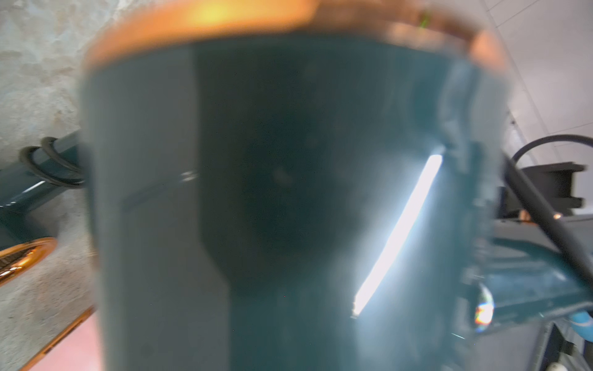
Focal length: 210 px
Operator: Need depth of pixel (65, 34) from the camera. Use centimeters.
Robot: 20.8 cm
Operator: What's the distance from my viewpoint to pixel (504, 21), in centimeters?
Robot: 45.7 cm
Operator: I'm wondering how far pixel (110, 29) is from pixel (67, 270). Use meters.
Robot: 0.223 m
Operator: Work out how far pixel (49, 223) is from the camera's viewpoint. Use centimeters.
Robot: 19.2 cm
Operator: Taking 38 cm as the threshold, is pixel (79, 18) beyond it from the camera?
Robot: No
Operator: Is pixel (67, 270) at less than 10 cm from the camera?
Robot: No
